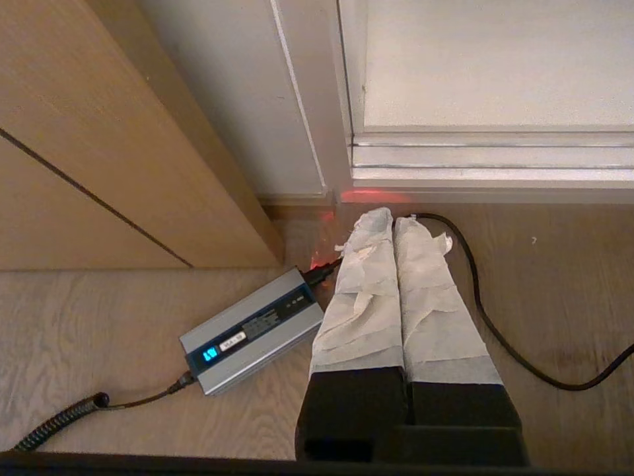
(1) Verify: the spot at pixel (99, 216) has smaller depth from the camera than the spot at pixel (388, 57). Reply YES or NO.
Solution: YES
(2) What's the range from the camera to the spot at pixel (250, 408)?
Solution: 0.692m
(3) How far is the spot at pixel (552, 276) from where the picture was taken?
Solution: 0.698m
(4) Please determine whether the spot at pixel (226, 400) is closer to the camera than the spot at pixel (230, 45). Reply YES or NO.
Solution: NO
